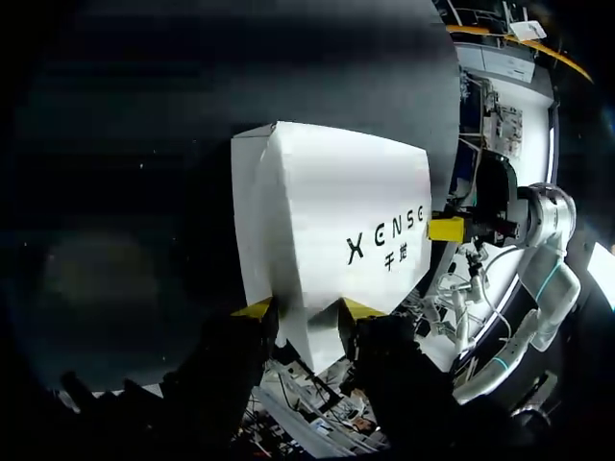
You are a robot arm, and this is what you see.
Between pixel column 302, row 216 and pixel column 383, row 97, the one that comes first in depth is pixel column 302, row 216.
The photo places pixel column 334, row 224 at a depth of 0.09 meters.
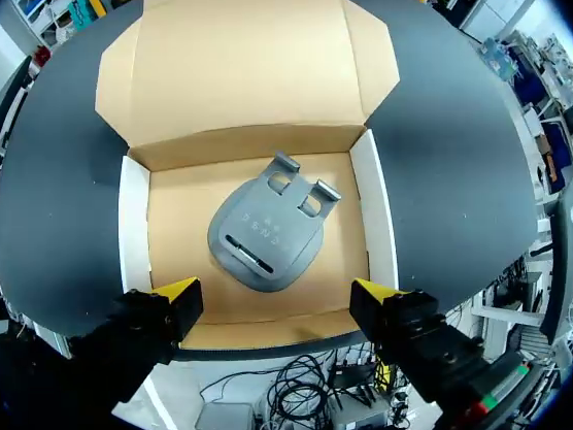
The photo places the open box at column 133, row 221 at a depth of 0.14 meters.
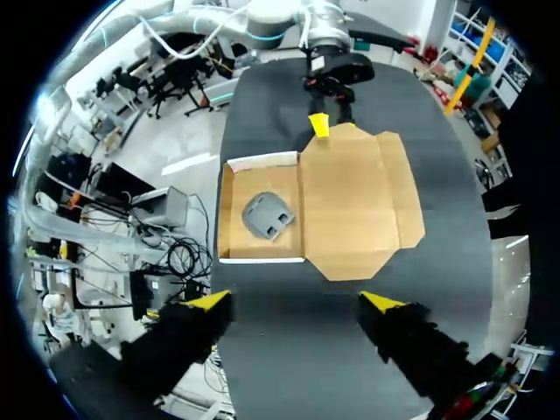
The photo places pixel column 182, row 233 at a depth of 1.06 meters.
